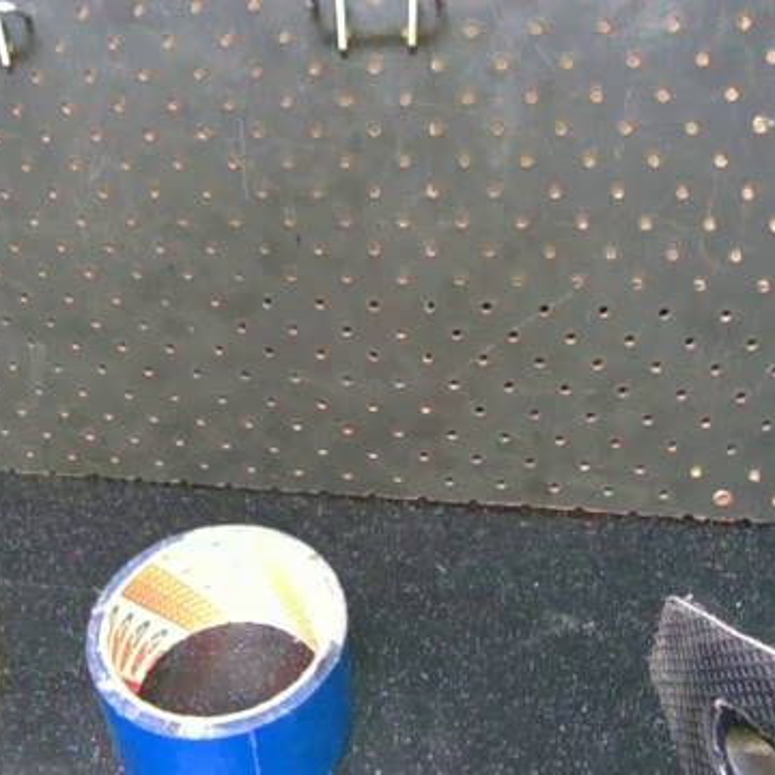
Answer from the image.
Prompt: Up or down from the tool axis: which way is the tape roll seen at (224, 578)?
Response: down

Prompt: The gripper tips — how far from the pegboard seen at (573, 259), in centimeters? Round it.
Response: about 24 centimeters

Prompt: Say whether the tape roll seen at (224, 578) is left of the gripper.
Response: yes

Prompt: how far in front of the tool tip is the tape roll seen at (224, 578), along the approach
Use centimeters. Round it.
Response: about 14 centimeters

